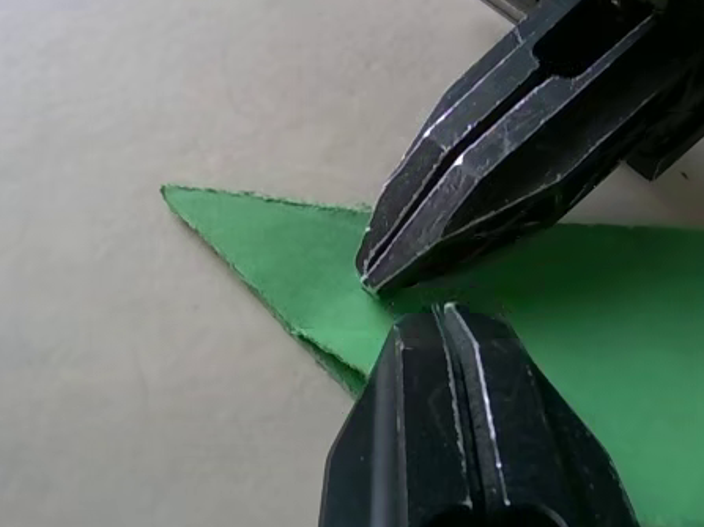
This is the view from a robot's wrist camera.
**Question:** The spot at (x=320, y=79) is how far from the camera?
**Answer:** 16.2 centimetres.

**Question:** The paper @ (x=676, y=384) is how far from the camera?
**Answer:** 10.8 centimetres.

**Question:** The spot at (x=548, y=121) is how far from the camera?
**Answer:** 10.7 centimetres.

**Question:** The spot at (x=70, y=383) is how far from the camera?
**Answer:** 11.2 centimetres.

